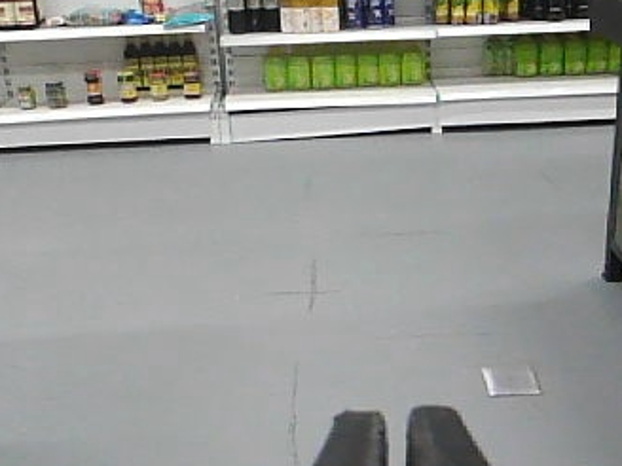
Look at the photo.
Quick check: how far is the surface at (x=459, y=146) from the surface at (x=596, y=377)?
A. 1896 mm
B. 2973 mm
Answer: A. 1896 mm
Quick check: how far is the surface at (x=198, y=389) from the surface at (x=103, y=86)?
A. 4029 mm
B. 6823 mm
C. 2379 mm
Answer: C. 2379 mm
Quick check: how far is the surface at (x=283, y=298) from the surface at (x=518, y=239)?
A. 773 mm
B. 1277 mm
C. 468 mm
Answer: A. 773 mm
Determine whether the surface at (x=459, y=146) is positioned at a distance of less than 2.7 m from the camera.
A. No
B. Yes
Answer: A. No
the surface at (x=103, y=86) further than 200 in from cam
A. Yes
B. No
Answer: B. No
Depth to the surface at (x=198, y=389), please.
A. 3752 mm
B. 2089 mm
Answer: B. 2089 mm
